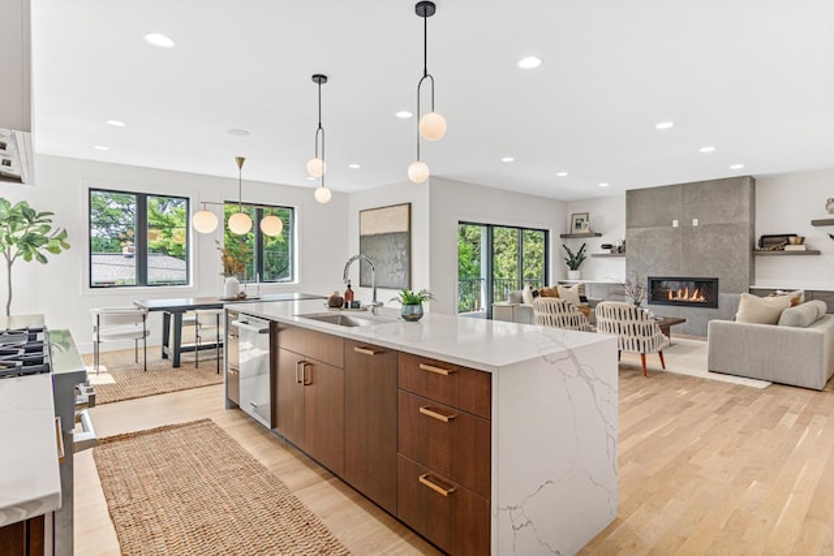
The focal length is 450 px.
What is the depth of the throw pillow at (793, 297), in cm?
494.9
